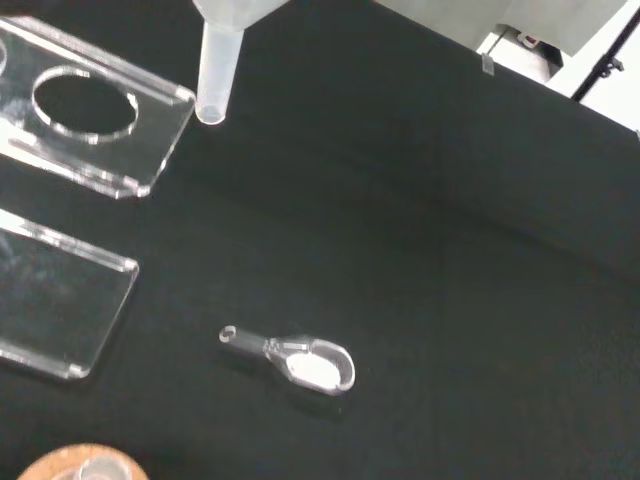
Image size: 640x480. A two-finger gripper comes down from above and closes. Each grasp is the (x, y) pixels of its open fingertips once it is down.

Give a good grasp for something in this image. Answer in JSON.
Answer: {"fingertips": [[280, 380], [293, 332]]}

